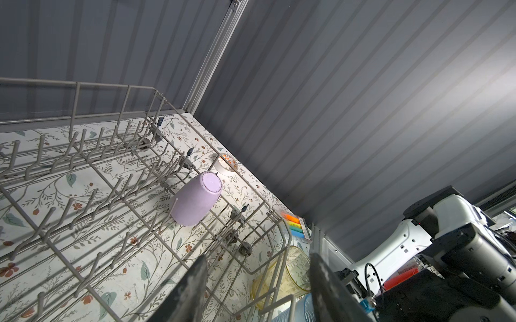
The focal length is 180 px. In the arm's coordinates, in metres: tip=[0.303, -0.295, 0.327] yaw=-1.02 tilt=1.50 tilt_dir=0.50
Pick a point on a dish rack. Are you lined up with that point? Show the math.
Dish rack: pixel (233, 230)
Where the gripper would land, going straight down: below the picture
Error right in the picture: about 0.108 m
Error up in the picture: about 0.254 m
Picture right, in the arm's axes = (cos(yaw), sin(yaw)) = (cos(-1.02), sin(-1.02)) = (0.523, -0.852)
Picture up, in the arm's axes = (-sin(yaw), cos(yaw)) = (0.852, 0.523)
Move = error right * picture right + error up * picture up = 0.108 * (0.523, -0.852) + 0.254 * (0.852, 0.523) = (0.273, 0.041) m
New position = tip + move = (0.303, -0.295) + (0.273, 0.041) = (0.576, -0.254) m
Distance to move = sqrt(0.273^2 + 0.041^2) = 0.276 m
Lined up (within 0.02 m)? 0.276 >= 0.02, so no
